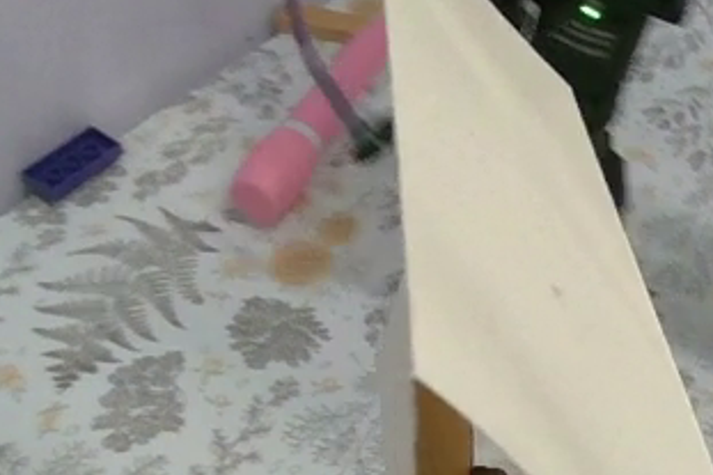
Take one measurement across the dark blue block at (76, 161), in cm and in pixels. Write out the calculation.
True size ~ 6.5 cm
Opposite edges: (32, 191), (110, 139)
Size in the image = sqrt((110 - 32)**2 + (191 - 139)**2) = 94 px
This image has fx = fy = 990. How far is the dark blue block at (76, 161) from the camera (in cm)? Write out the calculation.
Distance = focal length * true size / size in the image = 990 * 6.5 / 94 = 68.5 cm
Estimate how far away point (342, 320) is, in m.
0.633
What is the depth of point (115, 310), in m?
0.621
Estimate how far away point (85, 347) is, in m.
0.603
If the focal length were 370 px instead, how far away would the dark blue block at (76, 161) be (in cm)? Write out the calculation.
Distance = focal length * true size / size in the image = 370 * 6.5 / 94 = 25.6 cm
